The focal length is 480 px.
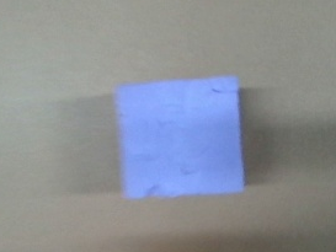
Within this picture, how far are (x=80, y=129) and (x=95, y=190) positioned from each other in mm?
40

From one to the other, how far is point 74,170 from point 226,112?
11.2 cm

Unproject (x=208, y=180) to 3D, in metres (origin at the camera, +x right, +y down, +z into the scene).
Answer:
(0.021, 0.028, 0.242)

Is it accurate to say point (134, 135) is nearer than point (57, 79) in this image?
Yes

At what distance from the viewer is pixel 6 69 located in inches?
11.81

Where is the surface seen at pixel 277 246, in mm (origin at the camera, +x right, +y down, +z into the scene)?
(70, 77, 301)

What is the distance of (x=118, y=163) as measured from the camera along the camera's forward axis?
0.985 feet

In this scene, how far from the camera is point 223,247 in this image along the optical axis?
11.84 inches

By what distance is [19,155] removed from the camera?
0.30 meters

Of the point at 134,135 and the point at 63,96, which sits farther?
the point at 63,96

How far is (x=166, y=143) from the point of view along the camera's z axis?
241 millimetres

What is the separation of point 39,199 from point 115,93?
3.25 inches

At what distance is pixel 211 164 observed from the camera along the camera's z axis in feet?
0.79

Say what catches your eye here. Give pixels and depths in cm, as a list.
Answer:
- purple-blue cube [181, 136]: 24.1 cm

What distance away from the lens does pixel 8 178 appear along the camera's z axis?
0.30 meters

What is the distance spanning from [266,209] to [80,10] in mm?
170

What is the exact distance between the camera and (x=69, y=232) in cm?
30.1
